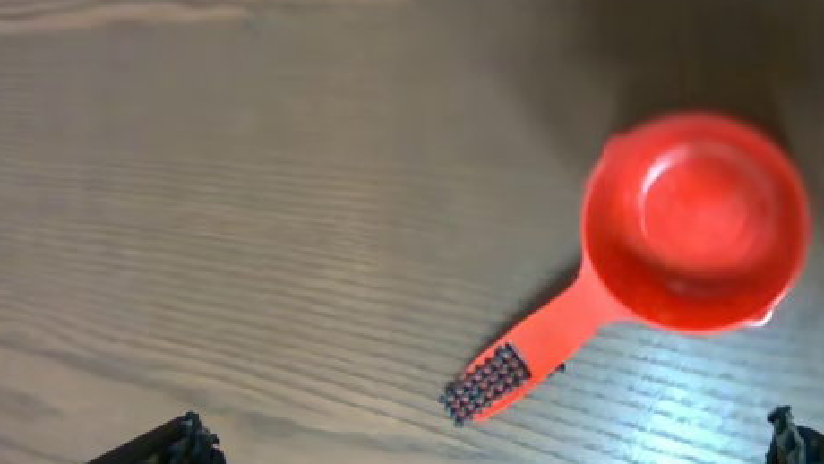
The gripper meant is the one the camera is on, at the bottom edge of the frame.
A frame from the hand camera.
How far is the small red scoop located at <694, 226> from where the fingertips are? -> 0.120m
